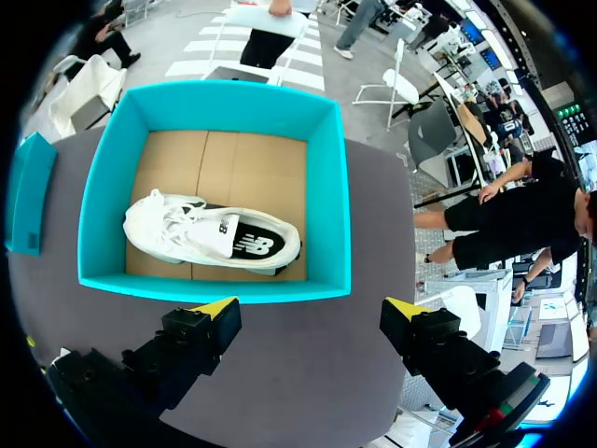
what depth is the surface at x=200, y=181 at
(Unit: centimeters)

30.6 cm

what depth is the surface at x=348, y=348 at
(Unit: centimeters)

37.2 cm

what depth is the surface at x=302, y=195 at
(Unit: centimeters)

37.8 cm

